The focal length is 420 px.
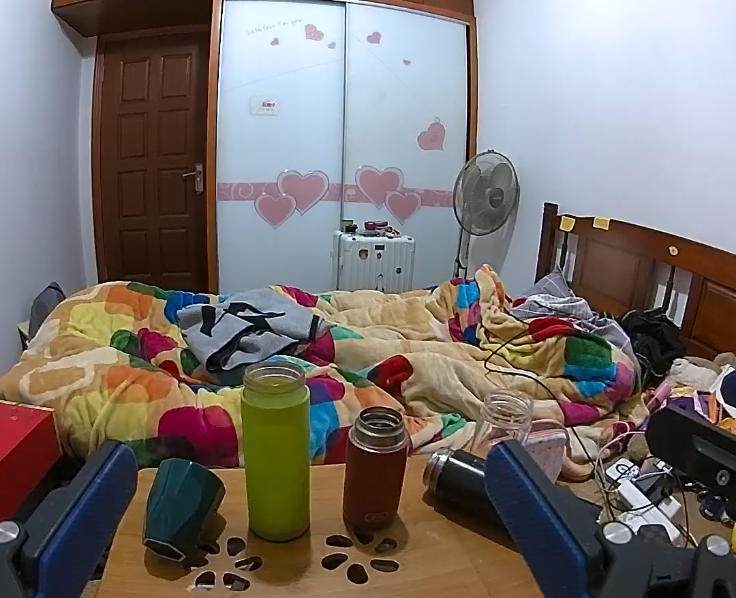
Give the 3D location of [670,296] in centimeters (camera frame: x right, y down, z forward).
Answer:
(107.6, -2.6, 119.7)

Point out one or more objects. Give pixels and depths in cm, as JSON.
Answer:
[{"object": "colourful quilt", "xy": [311, 348], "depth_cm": 97.1}, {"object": "lime bottle", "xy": [276, 451], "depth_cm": 34.2}, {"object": "red flask", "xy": [375, 468], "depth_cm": 37.5}, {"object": "dark green faceted cup", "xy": [180, 508], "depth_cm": 32.4}]

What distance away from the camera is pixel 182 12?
6.718 feet

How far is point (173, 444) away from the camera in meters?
0.60

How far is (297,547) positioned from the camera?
1.198ft

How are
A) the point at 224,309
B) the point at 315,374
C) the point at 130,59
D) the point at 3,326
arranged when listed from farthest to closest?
1. the point at 130,59
2. the point at 3,326
3. the point at 224,309
4. the point at 315,374

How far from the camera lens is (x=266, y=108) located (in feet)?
6.97

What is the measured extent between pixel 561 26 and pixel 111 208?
299.4 cm

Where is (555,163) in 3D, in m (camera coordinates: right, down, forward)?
(0.911, -0.652, 1.801)

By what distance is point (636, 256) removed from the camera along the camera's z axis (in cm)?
133.3

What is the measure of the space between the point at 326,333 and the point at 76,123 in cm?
257.5

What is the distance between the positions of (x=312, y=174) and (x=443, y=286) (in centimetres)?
128.6

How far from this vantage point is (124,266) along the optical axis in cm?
264.3

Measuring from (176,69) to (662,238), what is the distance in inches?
115.99

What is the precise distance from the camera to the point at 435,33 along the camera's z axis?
2212 millimetres

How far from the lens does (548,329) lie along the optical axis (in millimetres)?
970

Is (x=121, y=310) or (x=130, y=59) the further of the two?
(x=130, y=59)

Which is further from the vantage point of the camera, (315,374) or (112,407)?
(315,374)
